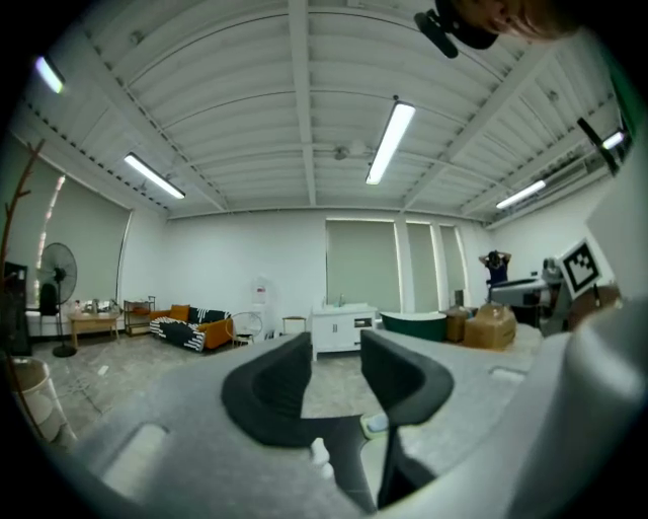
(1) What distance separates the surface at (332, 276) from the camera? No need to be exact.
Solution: That's 112 inches.
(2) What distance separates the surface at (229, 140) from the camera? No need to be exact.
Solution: That's 54 inches.
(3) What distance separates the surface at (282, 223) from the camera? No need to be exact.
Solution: That's 114 inches.
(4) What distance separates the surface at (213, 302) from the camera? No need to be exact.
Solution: That's 96 inches.
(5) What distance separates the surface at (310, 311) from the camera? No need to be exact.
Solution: That's 103 inches.
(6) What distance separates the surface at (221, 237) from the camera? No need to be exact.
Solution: That's 107 inches.
